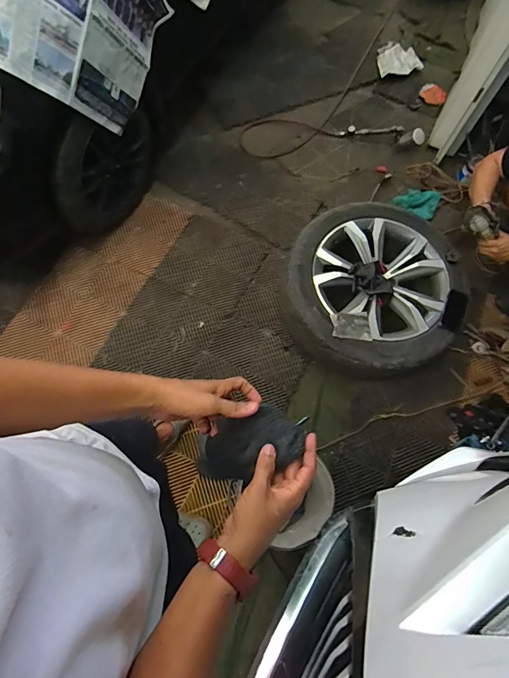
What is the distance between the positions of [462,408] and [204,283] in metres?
1.21

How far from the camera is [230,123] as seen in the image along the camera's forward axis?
81.43 inches

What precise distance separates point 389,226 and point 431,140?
0.75 metres

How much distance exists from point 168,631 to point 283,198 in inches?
70.71

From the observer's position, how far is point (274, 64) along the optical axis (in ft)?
6.83

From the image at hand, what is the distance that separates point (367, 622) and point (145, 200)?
5.828ft

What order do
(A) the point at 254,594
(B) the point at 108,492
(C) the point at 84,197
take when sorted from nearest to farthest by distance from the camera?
(B) the point at 108,492
(A) the point at 254,594
(C) the point at 84,197

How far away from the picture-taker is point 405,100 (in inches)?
82.58

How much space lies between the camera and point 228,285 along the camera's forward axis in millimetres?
1675

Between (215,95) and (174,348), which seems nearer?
(174,348)

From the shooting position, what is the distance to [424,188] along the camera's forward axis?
189.6cm

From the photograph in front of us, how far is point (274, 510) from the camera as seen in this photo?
44.7 centimetres

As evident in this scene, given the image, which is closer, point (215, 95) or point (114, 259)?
point (114, 259)

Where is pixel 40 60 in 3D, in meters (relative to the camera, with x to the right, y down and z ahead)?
(-0.611, -0.795, 1.059)

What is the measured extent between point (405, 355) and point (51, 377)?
47.59 inches

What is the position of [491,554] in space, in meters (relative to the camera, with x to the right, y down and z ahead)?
(0.364, 0.331, 0.570)

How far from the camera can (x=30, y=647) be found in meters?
0.22

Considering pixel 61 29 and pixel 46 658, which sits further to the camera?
pixel 61 29

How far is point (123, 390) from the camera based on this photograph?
0.46 metres

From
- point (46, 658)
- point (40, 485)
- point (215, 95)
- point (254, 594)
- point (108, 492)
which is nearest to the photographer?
point (46, 658)

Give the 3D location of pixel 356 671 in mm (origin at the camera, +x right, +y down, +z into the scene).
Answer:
(146, 477, 532)

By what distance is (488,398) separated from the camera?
152.2 cm

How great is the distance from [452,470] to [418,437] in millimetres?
480
